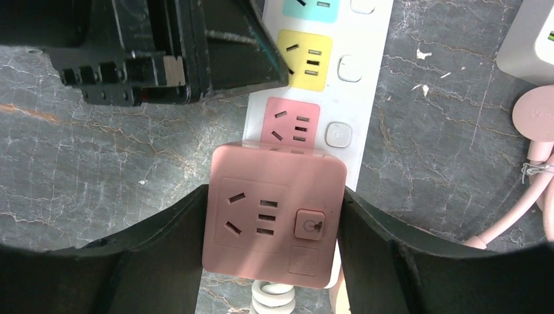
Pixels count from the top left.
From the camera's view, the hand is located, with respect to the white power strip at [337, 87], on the left.
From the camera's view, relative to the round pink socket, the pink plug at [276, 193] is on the left.
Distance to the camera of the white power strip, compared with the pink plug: farther.
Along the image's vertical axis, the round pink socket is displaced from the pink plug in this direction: up.
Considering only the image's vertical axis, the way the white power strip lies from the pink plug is up.
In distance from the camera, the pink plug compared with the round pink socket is closer.
